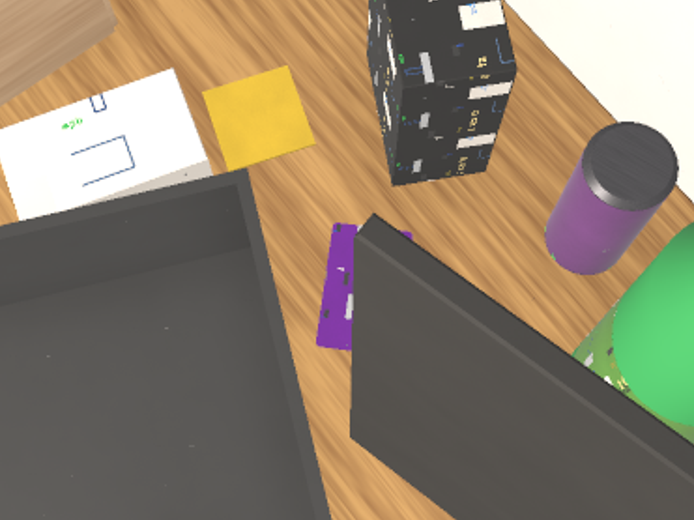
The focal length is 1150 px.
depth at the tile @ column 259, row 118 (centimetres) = 79
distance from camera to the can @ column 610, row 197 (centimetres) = 64
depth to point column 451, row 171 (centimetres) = 77
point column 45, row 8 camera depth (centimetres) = 74
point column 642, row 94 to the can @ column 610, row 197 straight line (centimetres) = 31
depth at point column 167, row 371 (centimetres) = 74
